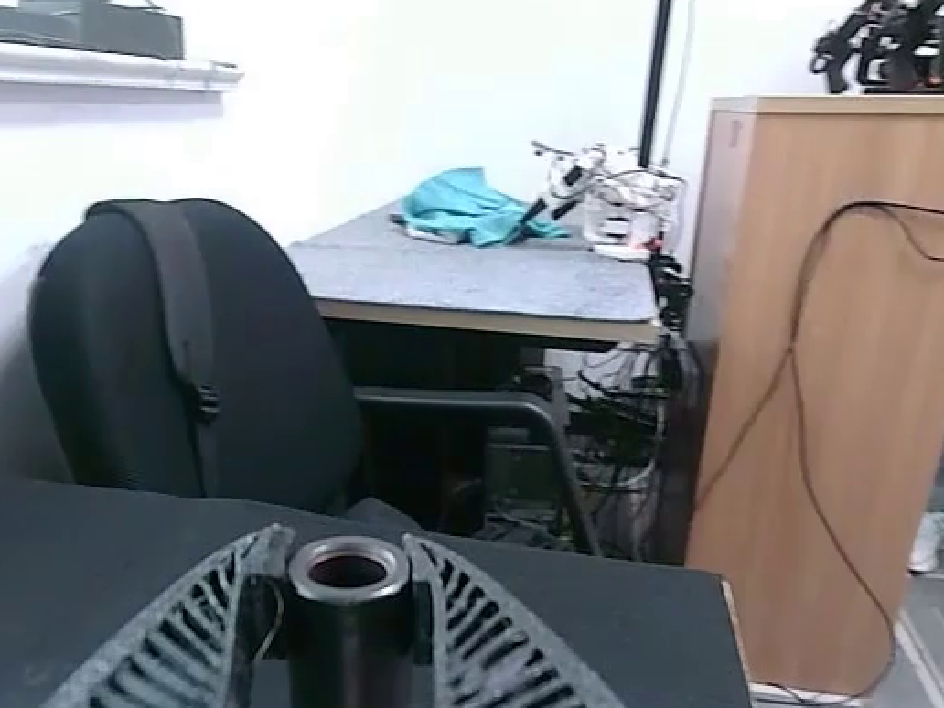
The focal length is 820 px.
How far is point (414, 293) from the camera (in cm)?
112.2
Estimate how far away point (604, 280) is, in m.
1.214
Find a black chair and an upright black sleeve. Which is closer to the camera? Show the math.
Black chair: at (277, 363), depth ~ 90.7 cm
Upright black sleeve: at (344, 683), depth ~ 11.9 cm
Comparison: 11.9 < 90.7
Closer to the camera: upright black sleeve
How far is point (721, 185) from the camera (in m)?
1.336
